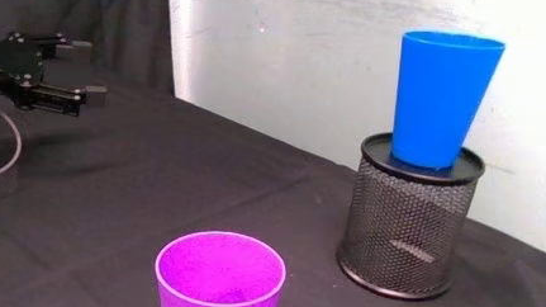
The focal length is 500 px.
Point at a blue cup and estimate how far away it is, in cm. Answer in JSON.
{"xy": [446, 67], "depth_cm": 29.9}
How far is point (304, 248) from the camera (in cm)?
41.5
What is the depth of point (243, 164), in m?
0.56
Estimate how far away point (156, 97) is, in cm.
77.3
